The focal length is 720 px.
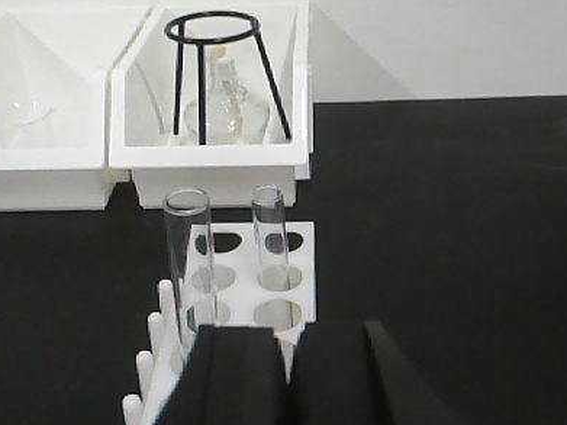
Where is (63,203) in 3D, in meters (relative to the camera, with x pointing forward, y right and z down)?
(0.598, -0.183, -0.007)

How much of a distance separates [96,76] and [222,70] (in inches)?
4.22

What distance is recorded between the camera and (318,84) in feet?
2.492

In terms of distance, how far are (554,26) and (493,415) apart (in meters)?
0.459

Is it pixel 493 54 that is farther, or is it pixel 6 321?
pixel 493 54

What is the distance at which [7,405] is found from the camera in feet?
1.399

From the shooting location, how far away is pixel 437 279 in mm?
509

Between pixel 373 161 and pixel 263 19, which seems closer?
pixel 373 161

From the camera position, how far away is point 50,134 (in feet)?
2.084

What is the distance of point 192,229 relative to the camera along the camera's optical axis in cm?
26.9

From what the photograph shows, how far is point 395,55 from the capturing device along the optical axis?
73.9 cm

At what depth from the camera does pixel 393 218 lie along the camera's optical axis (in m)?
0.576

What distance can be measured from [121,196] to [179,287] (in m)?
0.346

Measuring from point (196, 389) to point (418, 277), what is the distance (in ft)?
1.415

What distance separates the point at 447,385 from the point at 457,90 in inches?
16.30

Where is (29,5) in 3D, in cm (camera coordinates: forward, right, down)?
(72.3, -25.6, -21.0)

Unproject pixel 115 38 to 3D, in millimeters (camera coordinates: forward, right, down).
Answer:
(726, -171, -177)

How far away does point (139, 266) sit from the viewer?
0.534m

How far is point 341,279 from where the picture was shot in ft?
1.689

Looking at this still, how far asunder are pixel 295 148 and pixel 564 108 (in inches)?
13.30

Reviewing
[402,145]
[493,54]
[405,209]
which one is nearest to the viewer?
[405,209]

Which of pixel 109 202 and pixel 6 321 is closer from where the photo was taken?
pixel 6 321

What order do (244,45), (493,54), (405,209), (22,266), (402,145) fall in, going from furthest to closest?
1. (493,54)
2. (402,145)
3. (244,45)
4. (405,209)
5. (22,266)
